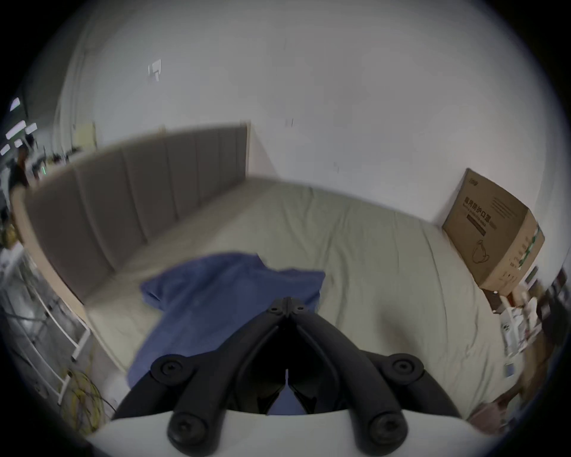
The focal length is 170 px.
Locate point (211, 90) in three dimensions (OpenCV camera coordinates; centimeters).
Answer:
(-52.5, -97.6, 85.4)

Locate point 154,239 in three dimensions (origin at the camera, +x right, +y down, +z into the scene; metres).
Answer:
(-0.466, 0.037, 0.483)

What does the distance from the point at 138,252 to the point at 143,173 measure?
0.26 metres

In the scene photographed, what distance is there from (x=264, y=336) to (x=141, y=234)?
59.0cm

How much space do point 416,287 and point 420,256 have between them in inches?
8.57

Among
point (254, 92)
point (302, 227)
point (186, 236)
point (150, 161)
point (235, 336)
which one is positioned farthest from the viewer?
point (254, 92)

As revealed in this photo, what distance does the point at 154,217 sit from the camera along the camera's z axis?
467 millimetres

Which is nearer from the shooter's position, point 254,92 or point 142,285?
point 142,285

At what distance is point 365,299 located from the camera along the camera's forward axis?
40.6cm

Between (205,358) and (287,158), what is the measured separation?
3.597ft

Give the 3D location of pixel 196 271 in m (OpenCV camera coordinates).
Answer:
(-0.228, 0.109, 0.385)

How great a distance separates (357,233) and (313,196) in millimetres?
354

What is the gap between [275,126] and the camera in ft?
3.05

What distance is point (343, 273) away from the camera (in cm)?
47.7

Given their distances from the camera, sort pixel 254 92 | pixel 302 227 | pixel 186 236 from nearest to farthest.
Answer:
pixel 186 236
pixel 302 227
pixel 254 92

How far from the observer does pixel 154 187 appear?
1.429 ft

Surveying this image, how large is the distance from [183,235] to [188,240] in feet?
0.13

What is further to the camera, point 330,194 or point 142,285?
point 330,194

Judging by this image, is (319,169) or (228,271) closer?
(228,271)

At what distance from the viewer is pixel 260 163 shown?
1.08 m

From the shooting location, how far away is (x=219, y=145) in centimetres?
71.6

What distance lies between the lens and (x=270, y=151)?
40.36 inches

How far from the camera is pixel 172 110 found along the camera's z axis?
968 mm
